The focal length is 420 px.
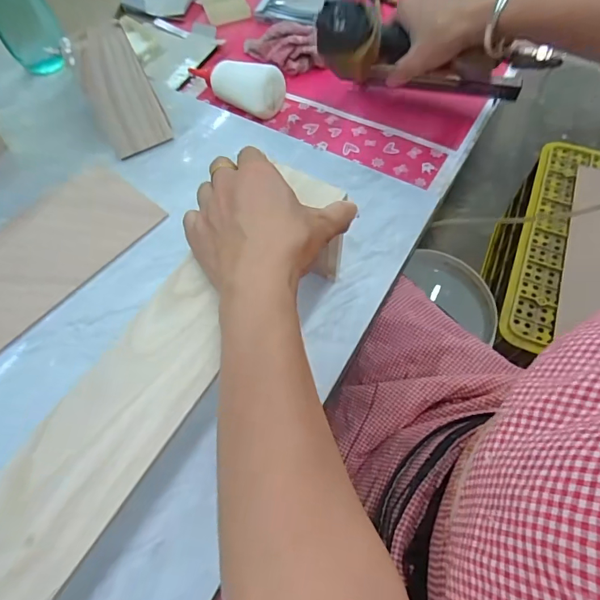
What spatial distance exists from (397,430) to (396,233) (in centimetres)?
21.5

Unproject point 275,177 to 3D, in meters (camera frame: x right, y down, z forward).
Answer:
(-0.016, -0.082, 0.284)

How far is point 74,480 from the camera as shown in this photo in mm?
242

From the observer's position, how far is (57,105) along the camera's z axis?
597 mm

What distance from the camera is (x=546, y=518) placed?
0.135m

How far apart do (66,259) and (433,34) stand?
1.478ft

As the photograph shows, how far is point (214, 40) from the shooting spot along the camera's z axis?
692 millimetres

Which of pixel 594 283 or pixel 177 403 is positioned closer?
pixel 177 403

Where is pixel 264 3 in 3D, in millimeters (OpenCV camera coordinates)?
(-62, -516, 740)

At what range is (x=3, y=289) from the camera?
0.450 metres

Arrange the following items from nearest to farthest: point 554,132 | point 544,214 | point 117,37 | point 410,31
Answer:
point 410,31 < point 117,37 < point 544,214 < point 554,132

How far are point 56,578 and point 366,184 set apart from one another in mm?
457

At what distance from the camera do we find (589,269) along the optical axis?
1024 mm

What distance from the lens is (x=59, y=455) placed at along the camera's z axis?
24.8cm

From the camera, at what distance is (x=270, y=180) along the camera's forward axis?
11.10 inches

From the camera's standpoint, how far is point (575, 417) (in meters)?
0.163

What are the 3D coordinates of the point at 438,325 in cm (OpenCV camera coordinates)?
(16.8, 3.1, 51.7)

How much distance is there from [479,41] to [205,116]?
34.0cm

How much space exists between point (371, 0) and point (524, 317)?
651 mm

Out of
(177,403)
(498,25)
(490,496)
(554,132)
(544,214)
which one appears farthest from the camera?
(554,132)

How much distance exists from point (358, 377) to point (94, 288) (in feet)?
1.065

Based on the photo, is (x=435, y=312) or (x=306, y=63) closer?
(x=435, y=312)

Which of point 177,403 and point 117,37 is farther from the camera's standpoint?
point 117,37
